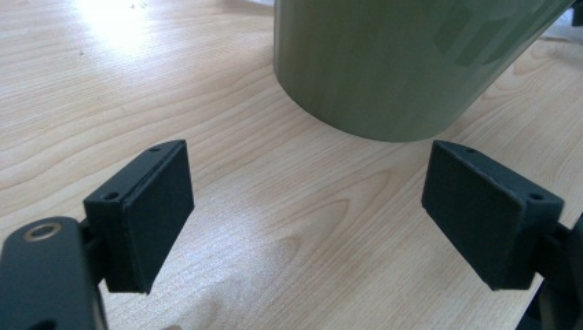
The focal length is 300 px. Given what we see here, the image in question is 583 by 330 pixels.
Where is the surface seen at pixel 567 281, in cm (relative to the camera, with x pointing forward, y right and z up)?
(6.1, 5.6, -2.4)

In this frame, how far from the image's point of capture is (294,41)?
18.7 centimetres

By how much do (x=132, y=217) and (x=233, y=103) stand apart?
0.153 meters

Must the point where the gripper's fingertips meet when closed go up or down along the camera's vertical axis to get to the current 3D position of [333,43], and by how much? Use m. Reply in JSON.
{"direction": "up", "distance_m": 0.063}

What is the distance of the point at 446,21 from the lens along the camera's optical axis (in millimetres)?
136

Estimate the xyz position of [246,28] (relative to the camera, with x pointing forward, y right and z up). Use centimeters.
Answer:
(27.3, -4.1, 12.5)

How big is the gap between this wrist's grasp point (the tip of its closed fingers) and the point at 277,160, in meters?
0.080

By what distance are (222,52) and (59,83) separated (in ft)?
0.378

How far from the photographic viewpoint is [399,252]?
161 millimetres

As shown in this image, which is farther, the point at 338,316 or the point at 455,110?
the point at 455,110

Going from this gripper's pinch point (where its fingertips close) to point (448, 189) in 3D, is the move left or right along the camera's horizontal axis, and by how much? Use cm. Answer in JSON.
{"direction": "right", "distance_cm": 4.5}

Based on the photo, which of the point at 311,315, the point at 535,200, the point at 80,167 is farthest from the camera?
the point at 80,167

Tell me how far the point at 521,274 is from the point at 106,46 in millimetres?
281

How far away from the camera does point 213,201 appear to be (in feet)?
0.538

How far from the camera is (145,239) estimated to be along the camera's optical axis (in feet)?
0.242

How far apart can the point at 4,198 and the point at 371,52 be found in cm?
20.2

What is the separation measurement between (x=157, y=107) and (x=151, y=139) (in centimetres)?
2.8

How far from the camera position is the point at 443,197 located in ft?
0.315

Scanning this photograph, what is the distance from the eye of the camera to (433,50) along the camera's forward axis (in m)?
0.149

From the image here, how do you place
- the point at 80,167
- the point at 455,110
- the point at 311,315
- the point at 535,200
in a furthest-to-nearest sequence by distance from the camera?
1. the point at 455,110
2. the point at 80,167
3. the point at 311,315
4. the point at 535,200

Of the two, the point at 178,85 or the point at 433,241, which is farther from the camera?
the point at 178,85

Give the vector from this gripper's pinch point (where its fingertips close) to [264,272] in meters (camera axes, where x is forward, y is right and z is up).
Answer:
(0.037, -0.018, -0.057)

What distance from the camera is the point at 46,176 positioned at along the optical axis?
0.520ft

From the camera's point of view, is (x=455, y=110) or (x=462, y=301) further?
(x=455, y=110)

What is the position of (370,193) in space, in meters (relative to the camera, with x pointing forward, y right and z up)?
(0.182, 0.048, -0.017)

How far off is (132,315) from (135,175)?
0.083m

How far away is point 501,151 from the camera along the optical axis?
0.221m
